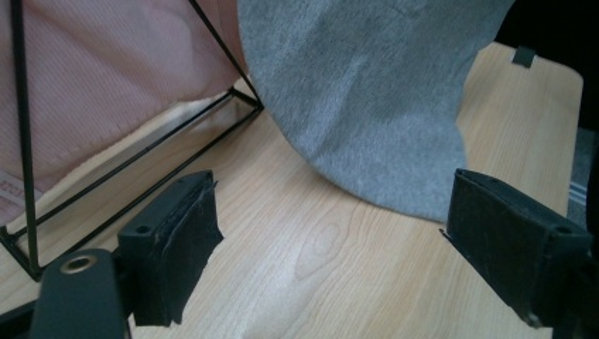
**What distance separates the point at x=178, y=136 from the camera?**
The camera is 242 millimeters from the point at x=178, y=136.

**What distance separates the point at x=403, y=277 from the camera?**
The camera is 182 millimeters from the point at x=403, y=277.

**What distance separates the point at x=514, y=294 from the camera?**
The camera is 71 millimeters from the point at x=514, y=294.

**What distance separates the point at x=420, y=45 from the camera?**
The camera is 218 millimeters from the point at x=420, y=45.

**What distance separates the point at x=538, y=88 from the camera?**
The camera is 327 millimeters from the point at x=538, y=88.

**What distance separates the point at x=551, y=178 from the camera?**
The camera is 245 millimeters from the point at x=551, y=178.

